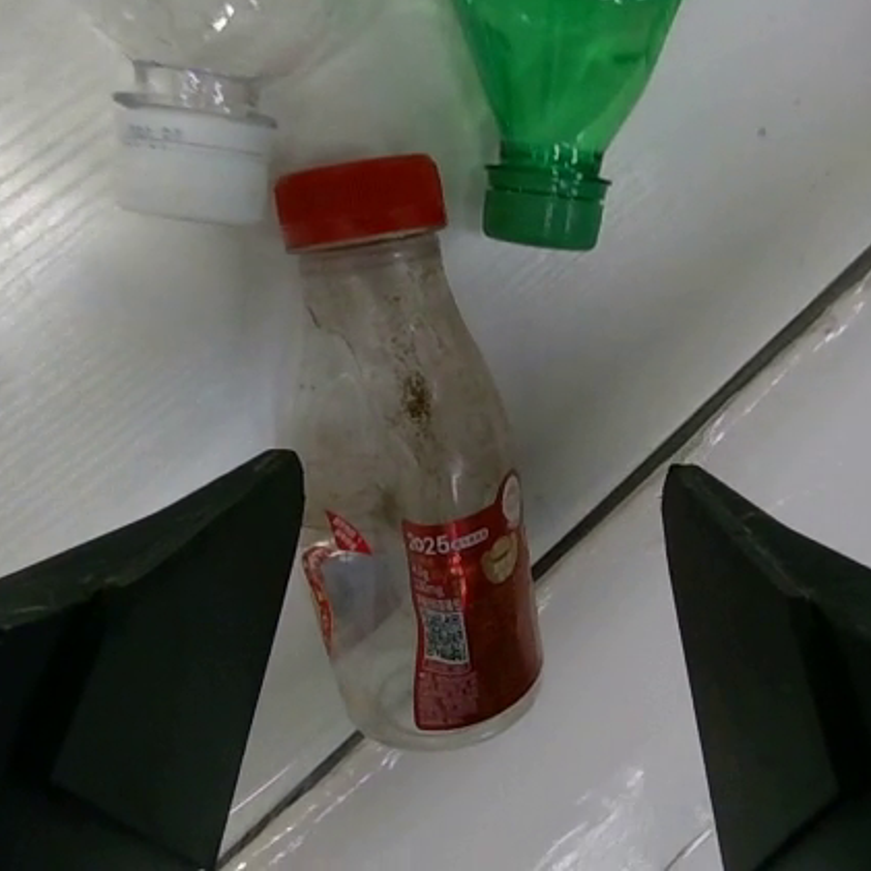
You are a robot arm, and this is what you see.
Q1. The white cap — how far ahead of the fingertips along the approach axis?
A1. approximately 5.6 cm

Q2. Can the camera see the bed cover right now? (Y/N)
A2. N

